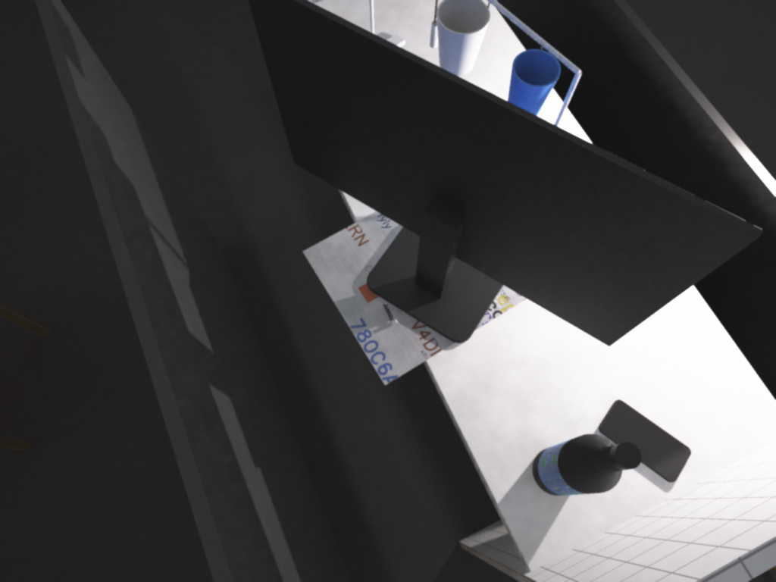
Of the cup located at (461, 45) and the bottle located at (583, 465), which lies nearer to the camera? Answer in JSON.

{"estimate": "bottle"}

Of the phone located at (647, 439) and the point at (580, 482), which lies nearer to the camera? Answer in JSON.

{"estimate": "point at (580, 482)"}

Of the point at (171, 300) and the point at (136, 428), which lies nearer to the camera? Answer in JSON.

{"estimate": "point at (171, 300)"}

